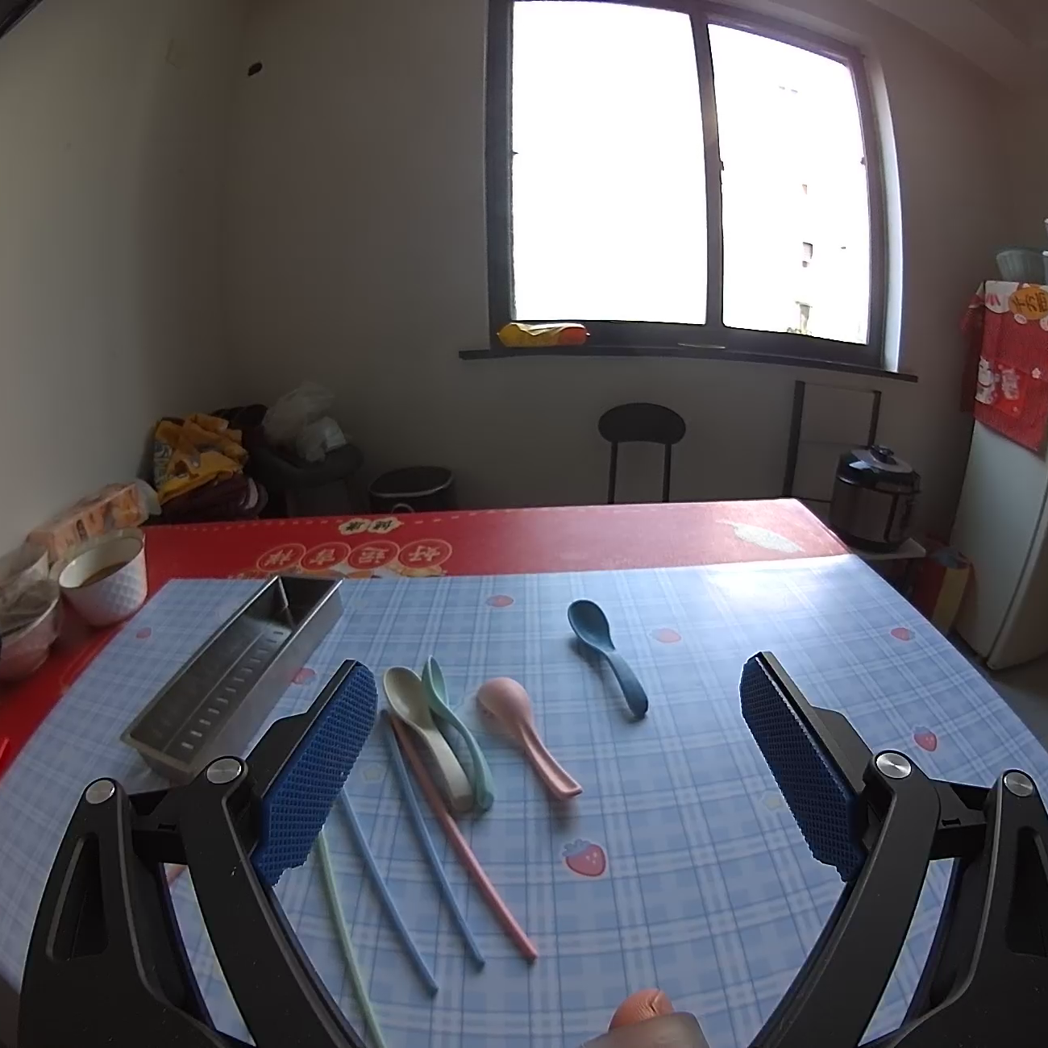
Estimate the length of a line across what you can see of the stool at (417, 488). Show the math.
Real size ≈ 23.4 cm
Edges: (368, 492), (453, 486)
Size in the image = sqrt((453 - 368)^2 + (492 - 486)^2) = 85 px
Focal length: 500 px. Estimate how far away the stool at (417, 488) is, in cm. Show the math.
Depth = focal length * real size / size in the image = 500 * 23.4 / 85 = 137.6 cm
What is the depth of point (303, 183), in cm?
107.6
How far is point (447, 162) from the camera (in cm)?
110.8
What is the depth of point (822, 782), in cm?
6.9
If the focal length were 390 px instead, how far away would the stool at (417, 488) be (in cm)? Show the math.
Depth = focal length * real size / size in the image = 390 * 23.4 / 85 = 107.4 cm
